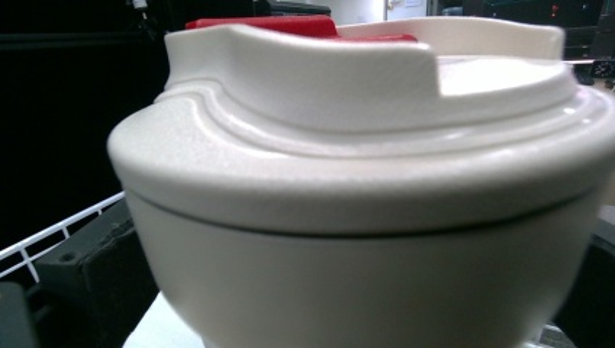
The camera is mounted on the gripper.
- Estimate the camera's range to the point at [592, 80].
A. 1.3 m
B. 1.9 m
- A
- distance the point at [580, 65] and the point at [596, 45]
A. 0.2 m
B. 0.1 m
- B
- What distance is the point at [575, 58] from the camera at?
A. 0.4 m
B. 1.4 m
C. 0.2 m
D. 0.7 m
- B
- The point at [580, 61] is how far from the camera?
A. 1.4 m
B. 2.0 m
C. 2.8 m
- A
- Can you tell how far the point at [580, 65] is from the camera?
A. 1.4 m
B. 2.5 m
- A
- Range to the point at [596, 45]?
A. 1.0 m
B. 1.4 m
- B
